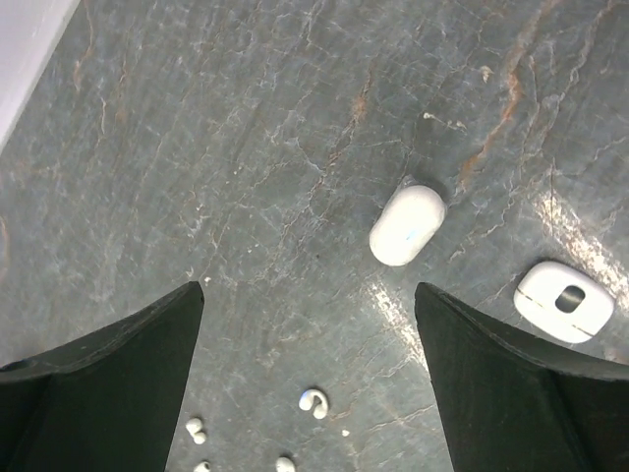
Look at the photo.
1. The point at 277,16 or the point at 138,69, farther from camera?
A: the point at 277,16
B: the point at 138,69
B: the point at 138,69
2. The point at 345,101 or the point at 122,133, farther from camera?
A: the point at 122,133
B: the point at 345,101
A: the point at 122,133
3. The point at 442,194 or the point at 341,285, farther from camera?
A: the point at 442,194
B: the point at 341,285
B: the point at 341,285
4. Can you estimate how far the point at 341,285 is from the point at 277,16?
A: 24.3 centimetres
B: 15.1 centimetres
A: 24.3 centimetres
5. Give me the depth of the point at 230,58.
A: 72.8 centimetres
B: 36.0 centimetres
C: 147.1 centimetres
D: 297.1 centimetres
B: 36.0 centimetres
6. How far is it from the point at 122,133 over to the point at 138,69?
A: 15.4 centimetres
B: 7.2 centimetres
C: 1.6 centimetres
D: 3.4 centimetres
B: 7.2 centimetres
